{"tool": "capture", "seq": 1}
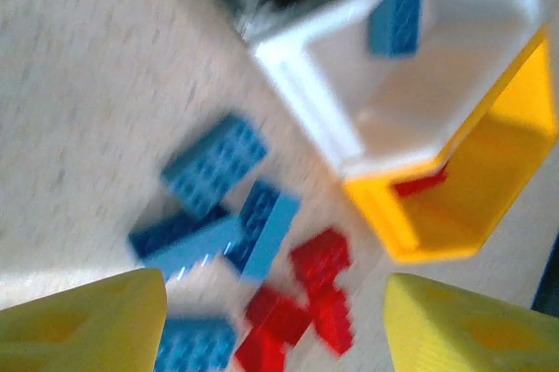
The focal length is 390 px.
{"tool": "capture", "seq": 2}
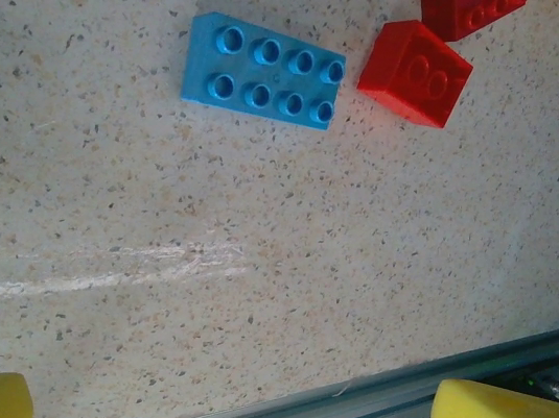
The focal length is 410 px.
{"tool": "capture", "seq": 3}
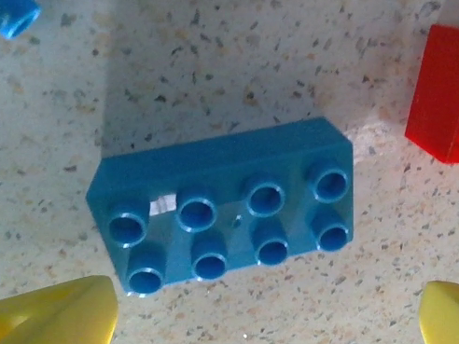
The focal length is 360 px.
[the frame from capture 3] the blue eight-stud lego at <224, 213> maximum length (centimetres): 6.1
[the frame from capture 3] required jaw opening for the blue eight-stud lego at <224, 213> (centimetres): 3.5
